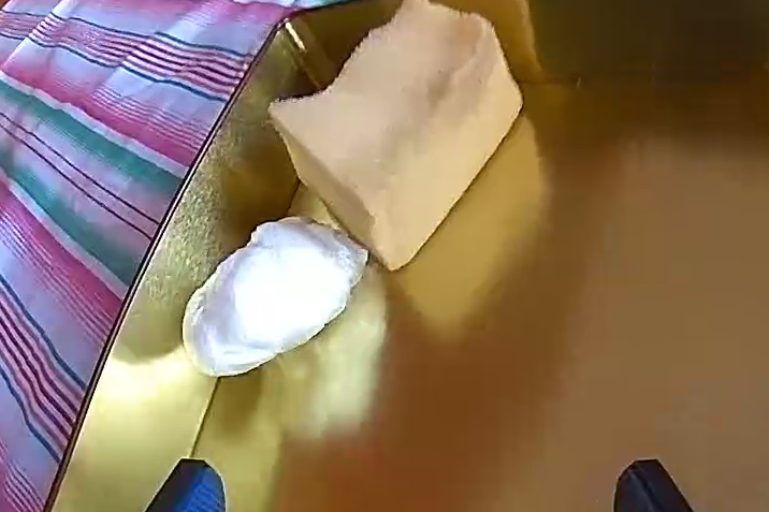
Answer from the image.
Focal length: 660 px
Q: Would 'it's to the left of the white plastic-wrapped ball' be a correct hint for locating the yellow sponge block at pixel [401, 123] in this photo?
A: no
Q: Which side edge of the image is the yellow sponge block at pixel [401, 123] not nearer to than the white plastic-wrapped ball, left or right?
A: left
